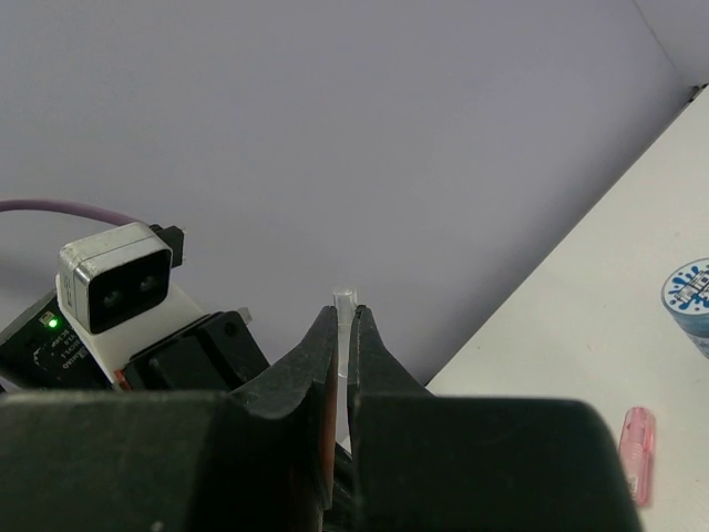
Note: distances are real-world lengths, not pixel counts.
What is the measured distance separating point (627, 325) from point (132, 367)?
1.572 feet

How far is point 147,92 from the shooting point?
1.714ft

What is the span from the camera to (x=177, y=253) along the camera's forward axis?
0.729 feet

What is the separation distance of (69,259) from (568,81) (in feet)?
2.262

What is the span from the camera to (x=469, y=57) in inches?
23.90

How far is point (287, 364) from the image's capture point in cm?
9.4

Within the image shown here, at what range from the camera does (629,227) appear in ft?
1.847

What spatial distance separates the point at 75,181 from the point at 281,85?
28.0cm

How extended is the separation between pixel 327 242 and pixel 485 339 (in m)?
0.270

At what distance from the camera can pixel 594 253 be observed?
1.908ft

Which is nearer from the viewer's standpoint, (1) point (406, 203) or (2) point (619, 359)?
(2) point (619, 359)

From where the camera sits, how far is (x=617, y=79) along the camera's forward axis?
0.662 metres

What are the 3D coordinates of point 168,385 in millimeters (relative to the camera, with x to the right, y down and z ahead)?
(-89, 56, 197)

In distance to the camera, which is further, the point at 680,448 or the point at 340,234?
the point at 340,234

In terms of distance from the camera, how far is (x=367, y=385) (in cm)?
8.1

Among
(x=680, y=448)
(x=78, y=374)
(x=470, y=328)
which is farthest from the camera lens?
(x=470, y=328)

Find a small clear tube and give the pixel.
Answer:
[346, 299]

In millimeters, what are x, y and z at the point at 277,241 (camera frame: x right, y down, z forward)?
(-120, -30, 604)

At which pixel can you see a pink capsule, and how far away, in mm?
[636,438], 378 mm
